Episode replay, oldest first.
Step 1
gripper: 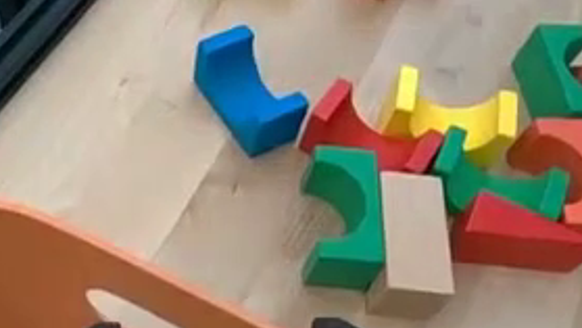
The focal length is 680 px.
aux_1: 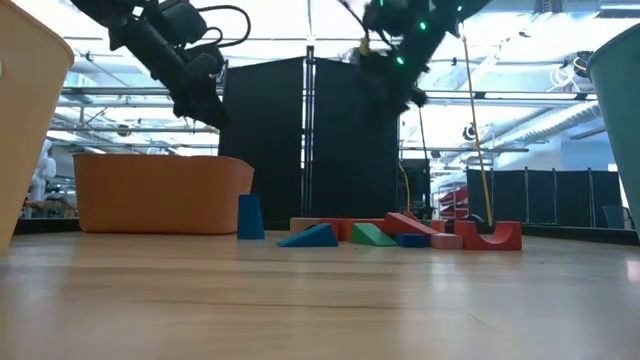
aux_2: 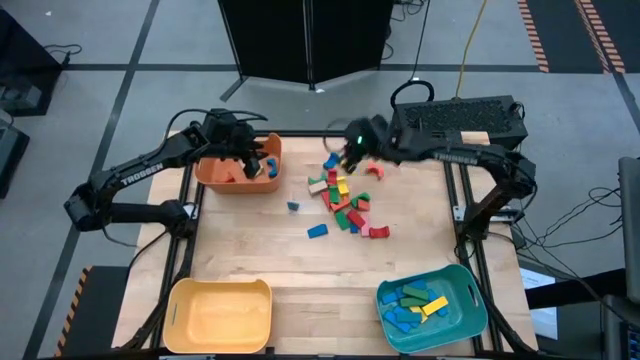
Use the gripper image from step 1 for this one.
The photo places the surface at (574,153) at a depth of 366 mm.
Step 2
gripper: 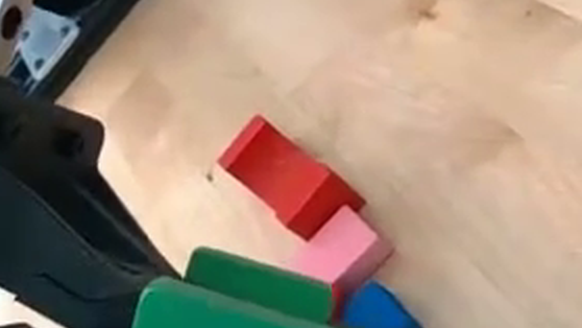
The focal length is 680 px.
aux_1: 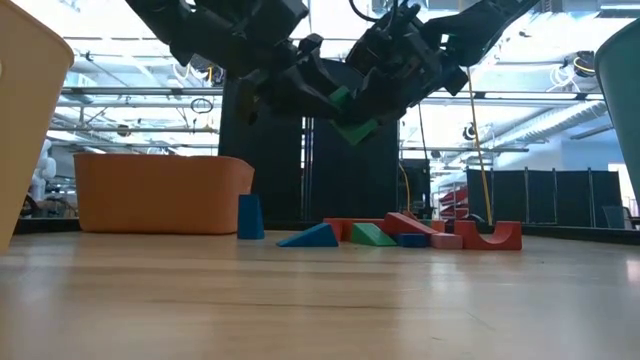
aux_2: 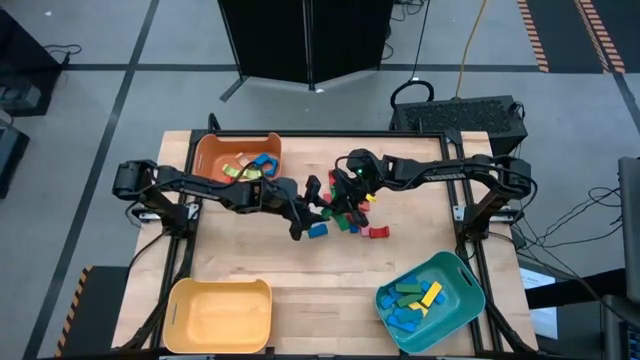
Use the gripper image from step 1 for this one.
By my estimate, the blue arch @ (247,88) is 372 mm from the camera.
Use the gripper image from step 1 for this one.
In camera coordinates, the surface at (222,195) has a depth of 342 mm.
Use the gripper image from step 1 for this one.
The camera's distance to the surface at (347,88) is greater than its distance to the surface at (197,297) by 177 mm.
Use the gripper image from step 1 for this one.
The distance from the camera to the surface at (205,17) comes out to 408 mm.
